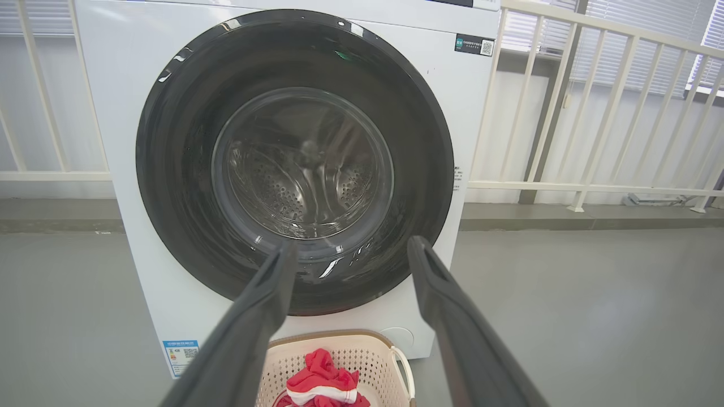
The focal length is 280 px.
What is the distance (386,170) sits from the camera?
1.553ft

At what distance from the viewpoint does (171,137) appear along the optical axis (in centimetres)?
37.9

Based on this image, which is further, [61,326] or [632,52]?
[632,52]

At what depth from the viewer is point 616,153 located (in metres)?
1.680

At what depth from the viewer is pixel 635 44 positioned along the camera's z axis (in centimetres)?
136.6

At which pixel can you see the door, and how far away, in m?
[170, 170], 0.397 m

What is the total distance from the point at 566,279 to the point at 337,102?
1174mm

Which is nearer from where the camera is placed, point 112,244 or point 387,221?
point 387,221

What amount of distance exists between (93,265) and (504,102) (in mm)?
2026

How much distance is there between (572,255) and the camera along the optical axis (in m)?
1.295

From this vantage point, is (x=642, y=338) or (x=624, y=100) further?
(x=624, y=100)

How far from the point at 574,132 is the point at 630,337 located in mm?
1187

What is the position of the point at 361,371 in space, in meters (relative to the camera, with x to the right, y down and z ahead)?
(-0.006, 0.348, 0.626)

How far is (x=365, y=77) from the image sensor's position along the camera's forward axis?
38.2cm

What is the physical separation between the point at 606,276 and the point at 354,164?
4.200 ft

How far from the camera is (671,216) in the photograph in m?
1.689

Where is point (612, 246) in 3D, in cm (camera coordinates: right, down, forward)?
(131.0, 14.4, 141.5)

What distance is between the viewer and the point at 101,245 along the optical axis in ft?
3.602
